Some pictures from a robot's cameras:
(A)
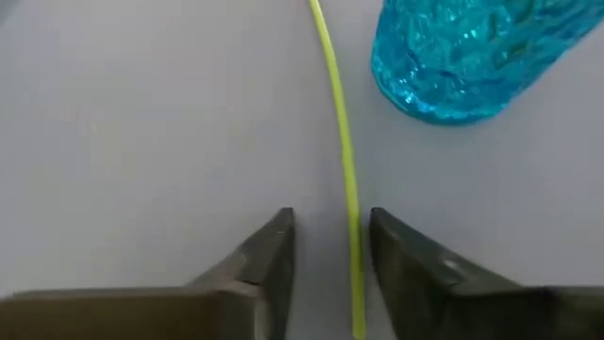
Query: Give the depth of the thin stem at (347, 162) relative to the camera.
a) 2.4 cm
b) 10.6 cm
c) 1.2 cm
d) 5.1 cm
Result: b)
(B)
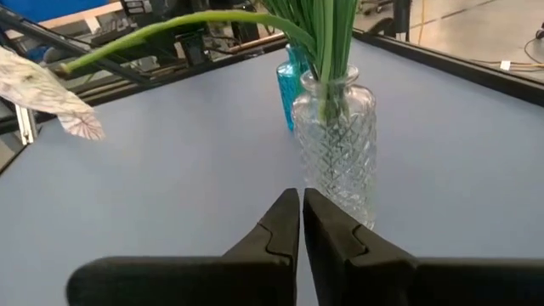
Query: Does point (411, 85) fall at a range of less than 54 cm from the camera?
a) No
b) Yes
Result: b)
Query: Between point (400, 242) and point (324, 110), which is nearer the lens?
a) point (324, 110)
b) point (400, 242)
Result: a)
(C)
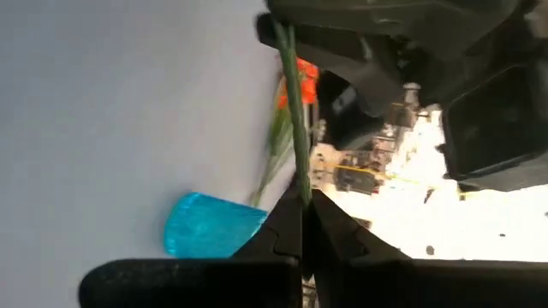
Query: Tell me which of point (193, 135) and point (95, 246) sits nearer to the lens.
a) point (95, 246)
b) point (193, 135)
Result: a)
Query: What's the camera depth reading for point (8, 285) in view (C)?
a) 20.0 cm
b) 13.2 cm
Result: b)
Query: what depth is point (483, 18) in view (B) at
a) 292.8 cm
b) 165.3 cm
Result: a)
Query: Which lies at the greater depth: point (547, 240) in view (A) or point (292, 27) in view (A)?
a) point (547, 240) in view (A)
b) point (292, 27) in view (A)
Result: b)
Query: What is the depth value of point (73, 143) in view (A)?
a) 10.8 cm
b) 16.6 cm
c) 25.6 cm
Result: a)
